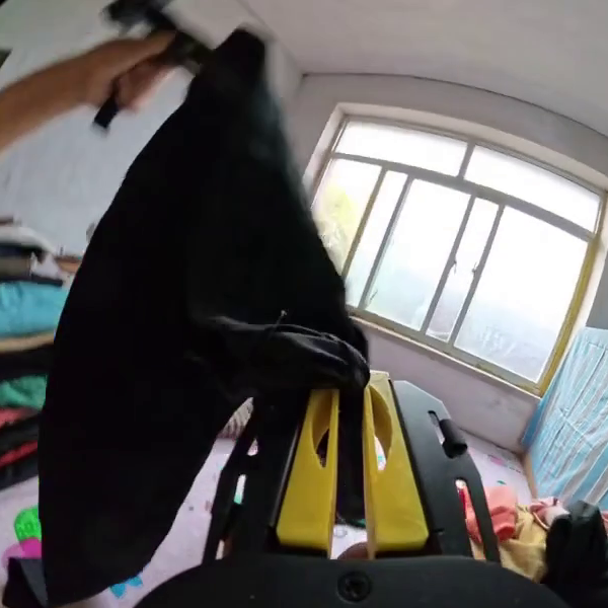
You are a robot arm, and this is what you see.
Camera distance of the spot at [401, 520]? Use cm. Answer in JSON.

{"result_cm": 5.0}

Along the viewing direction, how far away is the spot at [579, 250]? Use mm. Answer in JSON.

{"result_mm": 1438}

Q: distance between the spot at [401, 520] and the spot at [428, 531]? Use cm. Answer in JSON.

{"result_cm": 0.7}

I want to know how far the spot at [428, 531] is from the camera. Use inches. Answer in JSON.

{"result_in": 1.8}

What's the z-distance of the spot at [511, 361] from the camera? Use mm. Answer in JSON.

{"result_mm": 1616}

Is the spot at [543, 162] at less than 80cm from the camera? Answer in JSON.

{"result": false}

